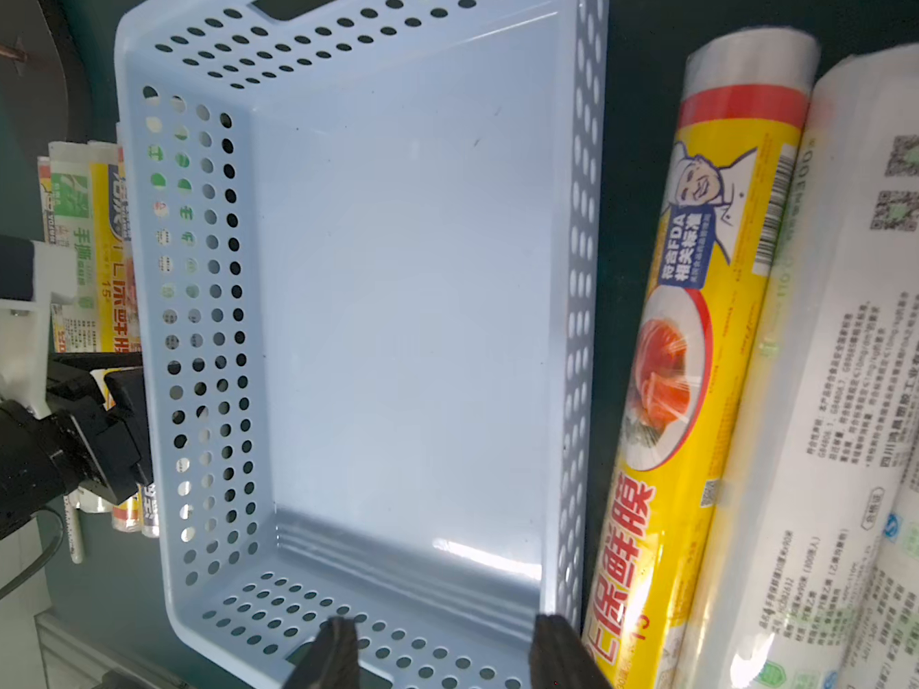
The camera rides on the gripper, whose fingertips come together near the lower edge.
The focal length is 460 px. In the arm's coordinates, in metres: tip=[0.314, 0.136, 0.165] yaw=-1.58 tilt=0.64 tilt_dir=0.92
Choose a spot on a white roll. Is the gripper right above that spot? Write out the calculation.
White roll: at (911, 114)
Going straight down, the gripper lands at: (585, 491)
Offset right in the image ≈ 0.088 m
Offset up in the image ≈ 0.121 m
Image right, in the arm's axes = (cos(yaw), sin(yaw)) = (cos(-1.58), sin(-1.58)) = (-0.009, -1.000)
Image up, in the arm's axes = (-sin(yaw), cos(yaw)) = (1.000, -0.009)
Move = offset right * image right + offset up * image up = 0.088 * (-0.009, -1.000) + 0.121 * (1.000, -0.009) = (0.120, -0.089) m
New position = tip + move = (0.314, 0.136) + (0.120, -0.089) = (0.434, 0.047) m
Length of the move = sqrt(0.120^2 + (-0.089)^2) = 0.149 m
Lined up (within 0.02 m)? 0.149 >= 0.02, so no
